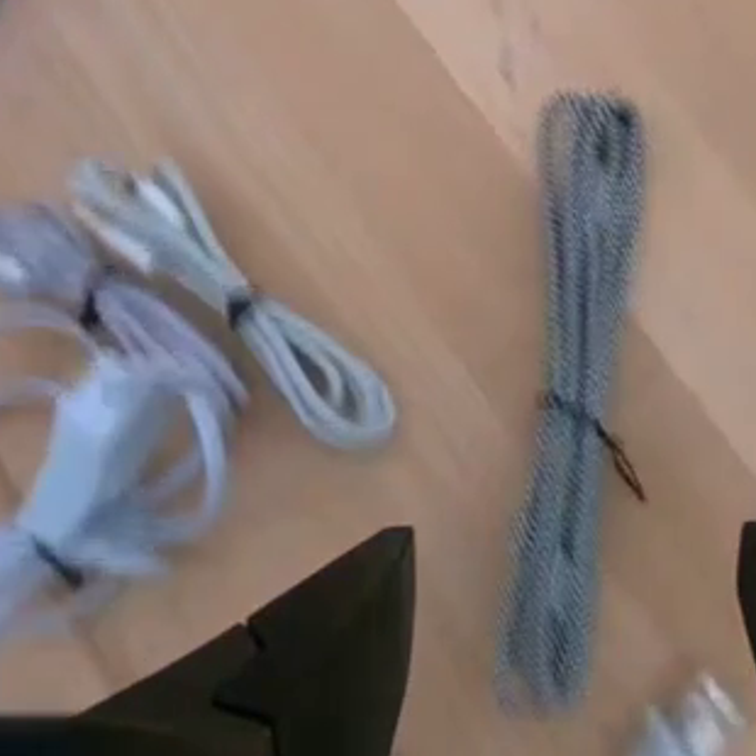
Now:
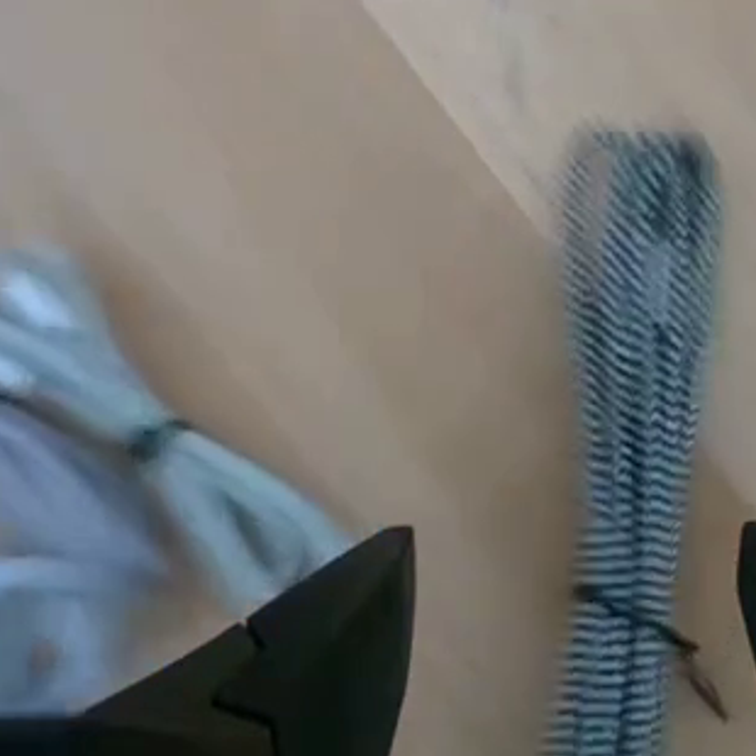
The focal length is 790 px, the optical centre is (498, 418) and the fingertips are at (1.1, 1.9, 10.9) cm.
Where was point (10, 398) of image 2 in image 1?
[136, 274]
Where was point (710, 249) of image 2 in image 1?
[638, 180]
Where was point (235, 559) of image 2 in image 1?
[301, 393]
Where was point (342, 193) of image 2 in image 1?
[382, 138]
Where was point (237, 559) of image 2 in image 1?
[303, 392]
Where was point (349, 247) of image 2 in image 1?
[386, 175]
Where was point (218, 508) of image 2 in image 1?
[289, 355]
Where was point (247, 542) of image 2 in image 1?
[310, 381]
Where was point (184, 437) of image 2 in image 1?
[265, 302]
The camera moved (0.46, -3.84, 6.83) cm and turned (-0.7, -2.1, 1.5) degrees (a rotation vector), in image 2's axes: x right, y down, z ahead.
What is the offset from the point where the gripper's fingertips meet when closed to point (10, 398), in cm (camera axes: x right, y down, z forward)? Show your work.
Same point in image 1: (136, 274)
Lens distortion: small
Corrected for the turn = (136, 274) rotated by (0.7, 2.1, -1.5) degrees = (166, 275)
Parallax in x = 166 - 10 = 156 px
Pixels from centre = 166 - 498 = -332 px
Depth = (focal length * move right - pixels from centre * move ahead) / parallax = (790 * 0.46 - (-332) * 6.83) / 156 = (363.4 - (-2267.56)) / 156 = 2630.96 / 156 = 16.9 cm
Right of the camera ≈ -10.6 cm
Down from the camera ≈ -0.4 cm
From the fingertips = (right, down, depth) - fingertips = (-10.6, -0.4, 16.9) - (1.1, 1.9, 10.9) = (-11.7, -2.3, 6.0) cm
Is that point where the fingertips would close? no
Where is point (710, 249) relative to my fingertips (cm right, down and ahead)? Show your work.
Same point in image 1: (638, 180)
Lens distortion: small
Corrected for the turn = (638, 180) rotated by (0.7, 2.1, -1.5) degrees = (662, 164)
Parallax in y = 164 - 249 = -85 px
Pixels from centre = 164 - 418 = -254 px
Depth = (focal length * move down - pixels from centre * move ahead) / parallax = (790 * (-3.84) - (-254) * 6.83) / (-85) = (-3033.6 - (-1734.82)) / (-85) = -1298.78 / (-85) = 15.3 cm
Right of the camera = (x - centre x) * depth / focal length = (710 - 498) * 15.3 / 790 = 4.1 cm
Down from the camera = (y - centre y) * depth / focal length = (249 - 418) * 15.3 / 790 = -3.3 cm
From the fingertips = (right, down, depth) - fingertips = (4.1, -3.3, 15.3) - (1.1, 1.9, 10.9) = (3.0, -5.2, 4.4) cm
Is that point where the fingertips would close? no
